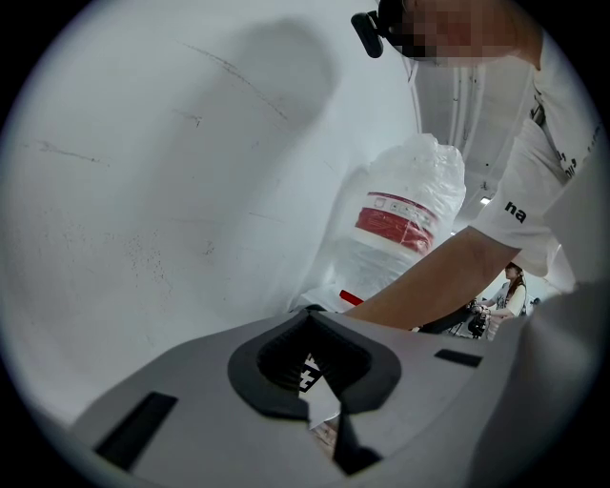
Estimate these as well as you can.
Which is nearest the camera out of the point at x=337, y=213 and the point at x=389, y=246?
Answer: The point at x=389, y=246.
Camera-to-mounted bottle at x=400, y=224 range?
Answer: 10.2 in.
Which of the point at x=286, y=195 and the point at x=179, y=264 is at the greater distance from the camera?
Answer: The point at x=286, y=195.
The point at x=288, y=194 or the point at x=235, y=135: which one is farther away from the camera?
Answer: The point at x=288, y=194.
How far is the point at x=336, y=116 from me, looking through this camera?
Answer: 9.7 in.
